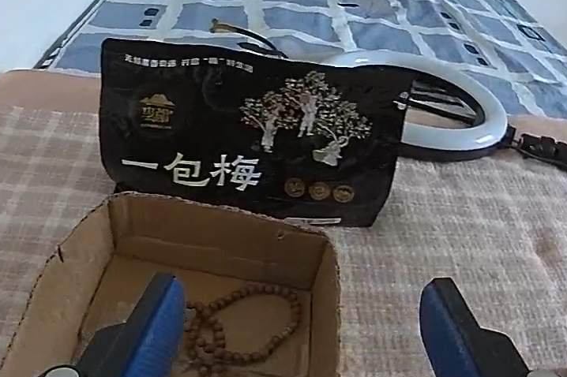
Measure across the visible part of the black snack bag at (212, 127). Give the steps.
Real size ~ 23.4 cm
Edge pixels: (99, 113), (397, 150)
Size in pixels = sqrt((397 - 99)**2 + (150 - 113)**2) = 300 px
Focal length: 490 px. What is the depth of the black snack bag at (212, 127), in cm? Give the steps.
Depth = focal length * real size / size in pixels = 490 * 23.4 / 300 = 38.2 cm
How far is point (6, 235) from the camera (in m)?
0.35
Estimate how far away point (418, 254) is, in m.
0.41
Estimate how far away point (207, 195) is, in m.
0.39
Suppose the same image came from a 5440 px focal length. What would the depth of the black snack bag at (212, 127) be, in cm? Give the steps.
Depth = focal length * real size / size in pixels = 5440 * 23.4 / 300 = 424.3 cm
